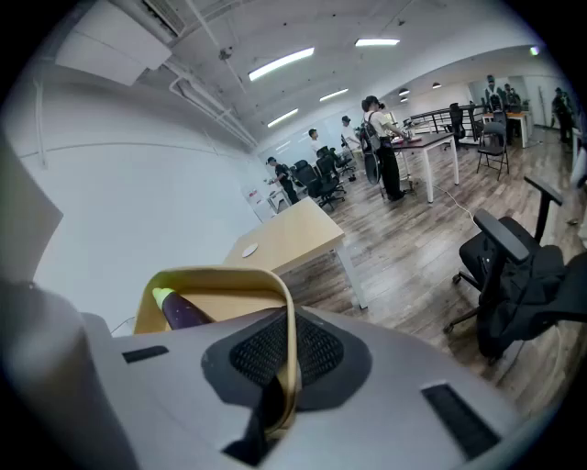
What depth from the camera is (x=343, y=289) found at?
1.17 m

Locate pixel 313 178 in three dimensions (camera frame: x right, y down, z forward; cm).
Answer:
(37.8, -114.7, 264.2)

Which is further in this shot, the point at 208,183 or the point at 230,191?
the point at 230,191

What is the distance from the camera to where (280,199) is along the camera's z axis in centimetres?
578.6

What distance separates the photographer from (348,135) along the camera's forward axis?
112.84 inches

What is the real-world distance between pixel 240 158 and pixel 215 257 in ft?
11.36

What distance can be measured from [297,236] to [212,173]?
1748mm

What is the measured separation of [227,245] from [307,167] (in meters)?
2.17

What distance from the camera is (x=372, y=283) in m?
1.05

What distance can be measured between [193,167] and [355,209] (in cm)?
241.7

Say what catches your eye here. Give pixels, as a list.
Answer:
- eggplant (183, 311)

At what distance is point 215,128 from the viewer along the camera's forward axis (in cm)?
259.1

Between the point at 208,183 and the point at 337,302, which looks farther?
the point at 208,183

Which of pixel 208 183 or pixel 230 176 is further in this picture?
pixel 230 176

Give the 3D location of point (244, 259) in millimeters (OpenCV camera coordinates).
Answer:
(-367, 174, 977)

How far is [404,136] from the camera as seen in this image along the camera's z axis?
130.7 cm

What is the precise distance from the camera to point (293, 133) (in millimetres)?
4233

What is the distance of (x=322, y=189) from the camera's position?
2.59 m
